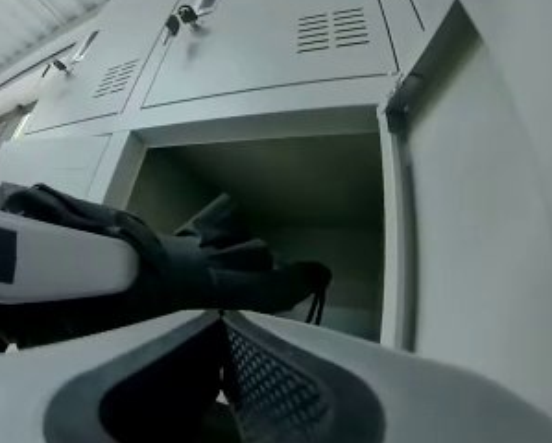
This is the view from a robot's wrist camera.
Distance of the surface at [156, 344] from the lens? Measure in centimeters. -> 8 centimeters
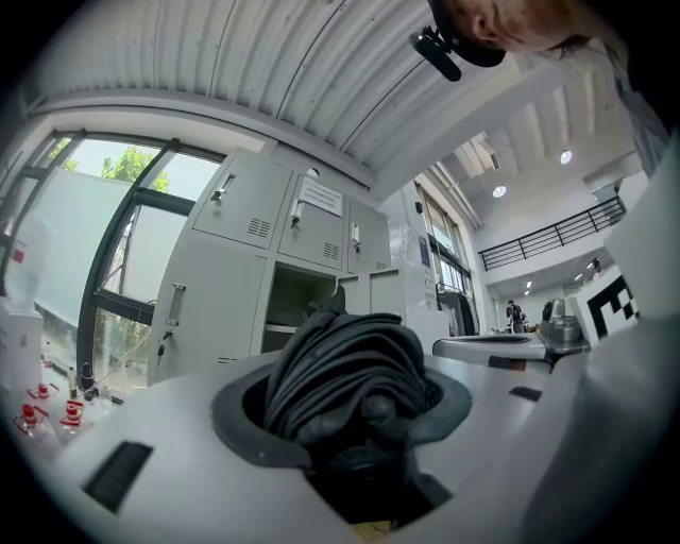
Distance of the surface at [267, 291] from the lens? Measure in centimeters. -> 47 centimeters
